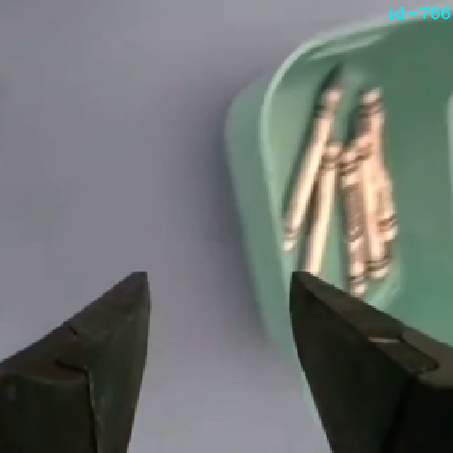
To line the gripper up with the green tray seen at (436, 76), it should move 97 mm to the right and 54 mm up.
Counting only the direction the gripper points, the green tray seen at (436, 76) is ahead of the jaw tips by 89 mm.
